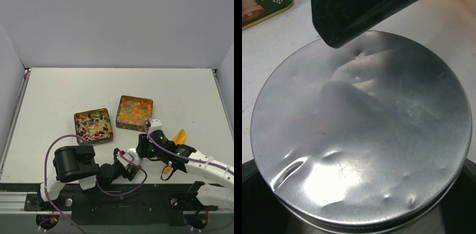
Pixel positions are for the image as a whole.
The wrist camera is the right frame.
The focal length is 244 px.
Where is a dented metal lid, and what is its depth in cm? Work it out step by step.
Position in the image: (360, 127)
Edge pixels: (253, 153), (471, 115)
Apparent span = √((471 − 253)² + (153 − 115)²) = 221 px
Actual span ≈ 7.8 cm
Depth = focal length × actual span / apparent span = 244 × 7.8 / 221 = 8.6 cm
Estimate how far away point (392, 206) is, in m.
0.07
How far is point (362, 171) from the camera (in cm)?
7.8
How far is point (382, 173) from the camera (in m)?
0.08
